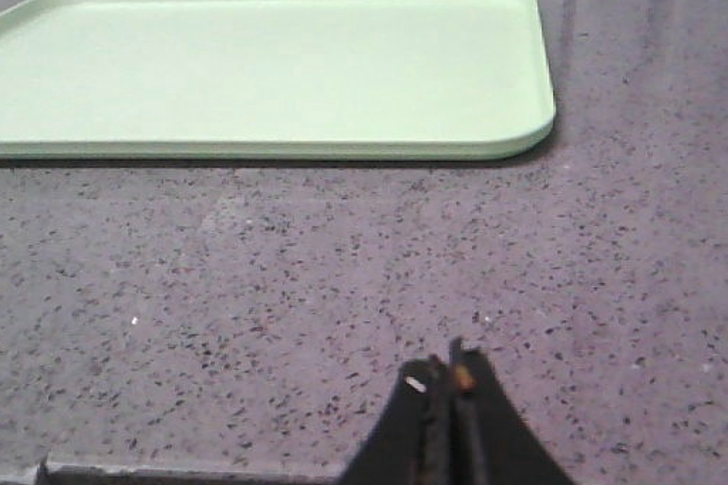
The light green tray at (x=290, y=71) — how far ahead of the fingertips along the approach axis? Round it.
~0.31 metres.
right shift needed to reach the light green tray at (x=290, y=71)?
No.
